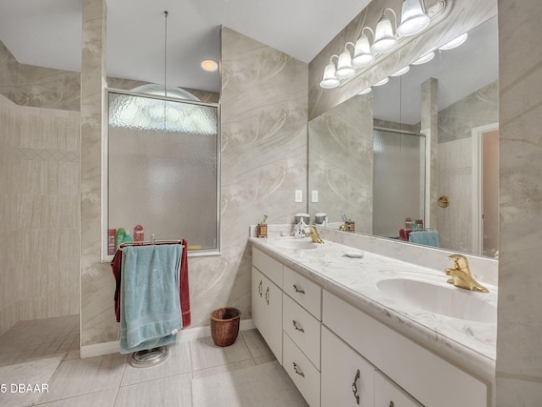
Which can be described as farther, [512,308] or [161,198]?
[161,198]

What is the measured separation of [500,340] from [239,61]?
8.17 ft

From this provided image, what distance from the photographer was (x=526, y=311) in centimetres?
36

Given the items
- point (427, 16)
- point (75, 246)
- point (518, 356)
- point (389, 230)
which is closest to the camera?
point (518, 356)

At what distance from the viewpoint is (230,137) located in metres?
2.28

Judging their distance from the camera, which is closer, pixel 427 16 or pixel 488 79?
pixel 488 79

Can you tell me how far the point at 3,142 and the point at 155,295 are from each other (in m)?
1.90

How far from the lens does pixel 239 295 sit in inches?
92.6

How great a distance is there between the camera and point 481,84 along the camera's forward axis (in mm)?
1090

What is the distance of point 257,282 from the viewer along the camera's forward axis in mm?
2165

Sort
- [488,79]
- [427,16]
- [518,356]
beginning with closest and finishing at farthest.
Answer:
[518,356] → [488,79] → [427,16]

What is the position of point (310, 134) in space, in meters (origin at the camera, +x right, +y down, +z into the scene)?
(0.38, -0.66, 2.53)

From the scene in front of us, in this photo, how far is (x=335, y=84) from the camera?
2.07 meters

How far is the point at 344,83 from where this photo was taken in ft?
6.74

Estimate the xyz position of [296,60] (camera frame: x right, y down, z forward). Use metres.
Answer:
(0.25, -1.38, 2.52)

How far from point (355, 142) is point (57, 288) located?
120 inches

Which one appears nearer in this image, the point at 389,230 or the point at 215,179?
the point at 389,230

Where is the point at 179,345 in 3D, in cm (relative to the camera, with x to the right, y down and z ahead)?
(-73, 113, 211)

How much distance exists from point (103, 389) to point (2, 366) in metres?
0.84

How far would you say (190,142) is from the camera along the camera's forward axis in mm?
2226

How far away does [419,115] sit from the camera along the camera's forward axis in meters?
1.41

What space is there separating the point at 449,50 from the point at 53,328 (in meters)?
3.53

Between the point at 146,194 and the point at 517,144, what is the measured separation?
2.19 m
